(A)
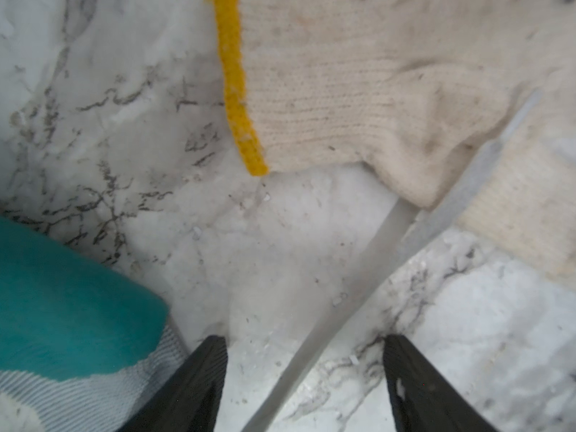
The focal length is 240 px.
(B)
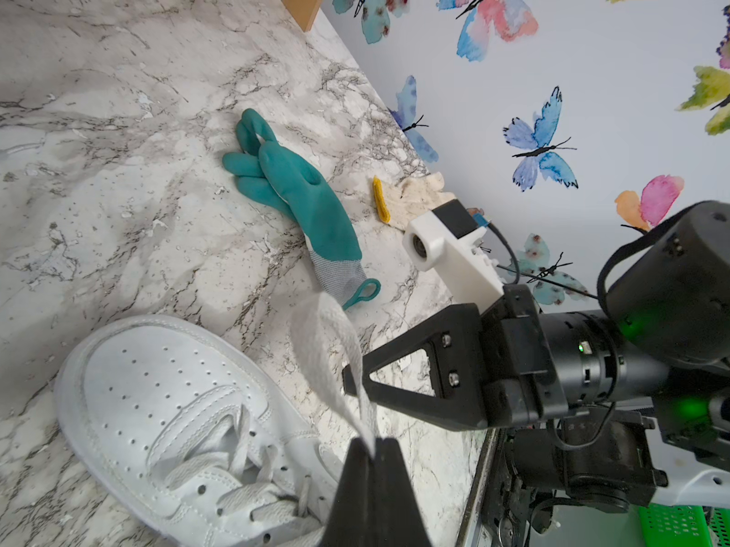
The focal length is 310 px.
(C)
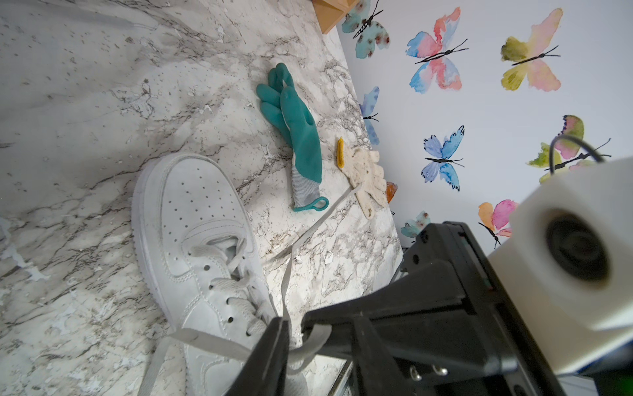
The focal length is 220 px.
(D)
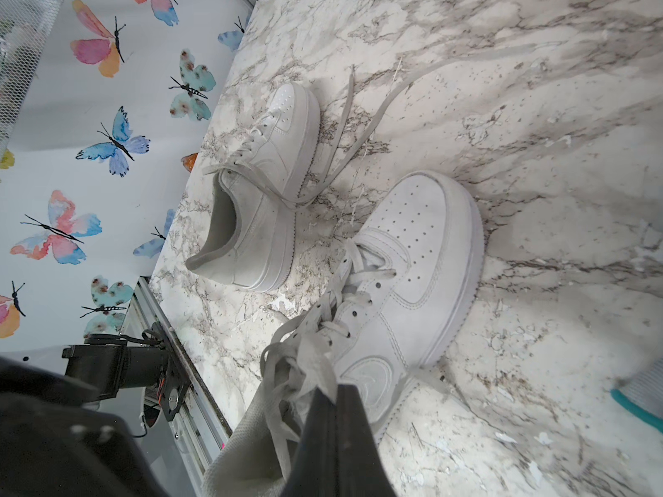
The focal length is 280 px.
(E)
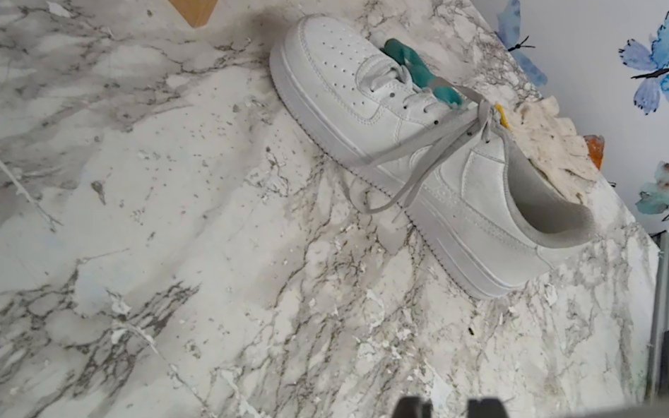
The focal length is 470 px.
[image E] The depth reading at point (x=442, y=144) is 34.3 cm.
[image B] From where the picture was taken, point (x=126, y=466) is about 14.2 cm away.
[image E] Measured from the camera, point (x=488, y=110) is 33.3 cm away.
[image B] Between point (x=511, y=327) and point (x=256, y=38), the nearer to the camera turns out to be point (x=511, y=327).
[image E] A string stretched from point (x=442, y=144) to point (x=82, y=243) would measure 22.1 cm.
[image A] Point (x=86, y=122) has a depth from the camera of 9.3 cm.
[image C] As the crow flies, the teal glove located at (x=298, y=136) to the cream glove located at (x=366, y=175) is 24.1 cm.
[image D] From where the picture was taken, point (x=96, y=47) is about 55.7 cm away.
